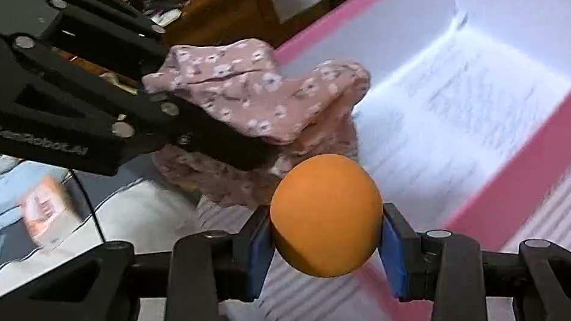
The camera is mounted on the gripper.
Input: Suppose a camera move to centre the box seen at column 494, row 57 is too large. Which side of centre will the box seen at column 494, row 57 end up on, right or left?
(a) right (b) left
Output: (b)
Input: Drag the box seen at column 494, row 57 horizontally toward the nearest side edge of the frame. Which of its sides is at the front, right or left?
(a) left (b) right
Output: (b)
